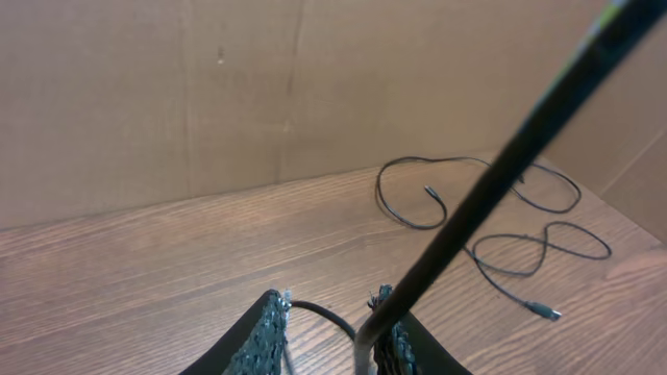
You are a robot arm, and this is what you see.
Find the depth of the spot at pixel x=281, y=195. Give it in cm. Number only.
58.3
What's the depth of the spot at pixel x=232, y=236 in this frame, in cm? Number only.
49.7
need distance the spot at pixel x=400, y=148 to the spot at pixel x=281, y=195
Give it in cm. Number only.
27.5
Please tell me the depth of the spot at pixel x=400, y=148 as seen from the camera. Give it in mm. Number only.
706
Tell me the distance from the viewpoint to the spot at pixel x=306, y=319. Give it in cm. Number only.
42.7
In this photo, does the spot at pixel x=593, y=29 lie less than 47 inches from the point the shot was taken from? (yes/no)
Yes.
